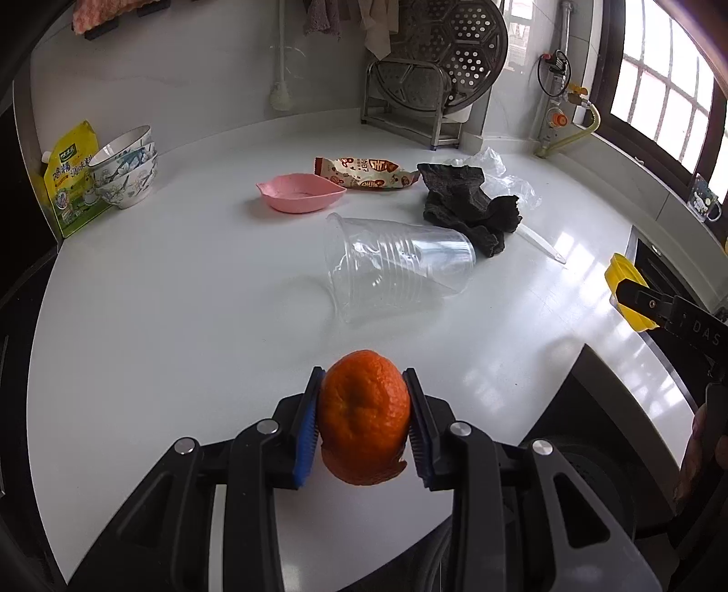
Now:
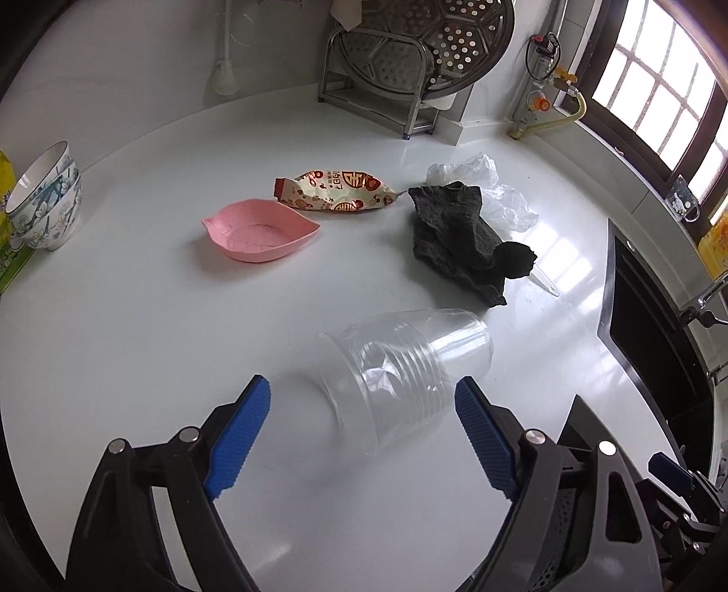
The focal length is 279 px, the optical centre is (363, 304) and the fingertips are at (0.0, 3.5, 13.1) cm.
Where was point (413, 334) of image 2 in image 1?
[402, 231]
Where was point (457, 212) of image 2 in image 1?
[459, 184]
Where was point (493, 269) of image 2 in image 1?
[488, 220]
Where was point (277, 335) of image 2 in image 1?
[304, 255]
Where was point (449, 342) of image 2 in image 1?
[433, 247]
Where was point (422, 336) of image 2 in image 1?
[408, 234]
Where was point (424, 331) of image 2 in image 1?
[412, 233]
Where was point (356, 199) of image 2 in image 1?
[379, 179]
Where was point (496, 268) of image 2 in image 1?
[491, 220]
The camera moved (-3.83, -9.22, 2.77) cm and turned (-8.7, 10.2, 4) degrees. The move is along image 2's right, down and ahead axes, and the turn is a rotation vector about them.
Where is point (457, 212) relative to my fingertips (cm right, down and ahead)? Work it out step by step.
Match in image 1: (459, 184)
Lens distortion: too large to triangulate
Depth by eye ~ 22.9 cm
Right of the camera ~ 8.3 cm
Down from the camera ~ -8.2 cm
From the fingertips = (right, down, depth) - fingertips = (8.3, -8.2, 22.9) - (0.0, 3.5, 13.1) = (8.3, -11.7, 9.8) cm
Would the fingertips close on that exact spot? no
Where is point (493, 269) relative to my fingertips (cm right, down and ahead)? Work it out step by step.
Match in image 1: (488, 220)
Lens distortion: too large to triangulate
Depth by eye ~ 21.5 cm
Right of the camera ~ 10.9 cm
Down from the camera ~ -3.0 cm
From the fingertips = (right, down, depth) - fingertips = (10.9, -3.0, 21.5) - (0.0, 3.5, 13.1) = (10.9, -6.5, 8.4) cm
Would the fingertips close on that exact spot? no
